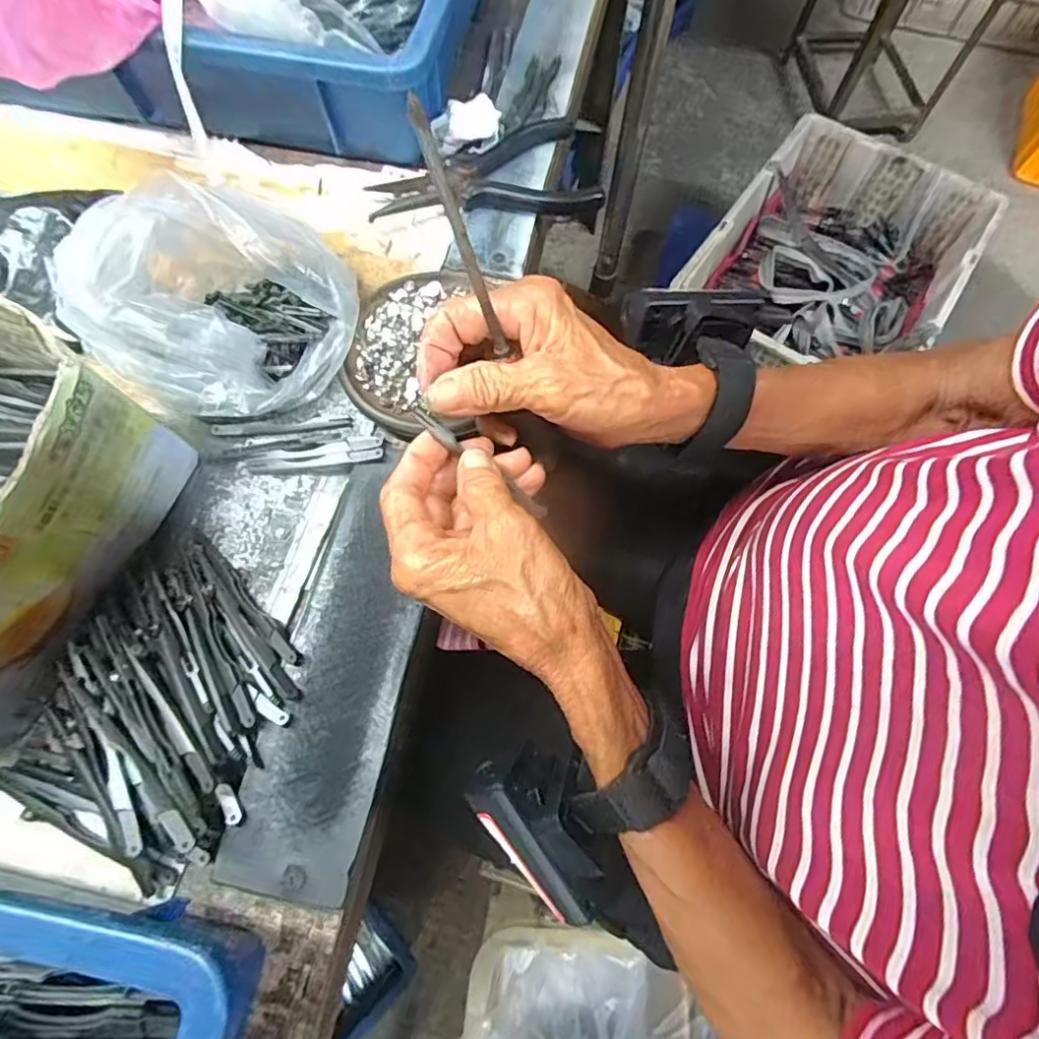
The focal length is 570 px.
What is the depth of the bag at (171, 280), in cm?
30.4
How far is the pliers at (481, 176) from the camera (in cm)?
39.2
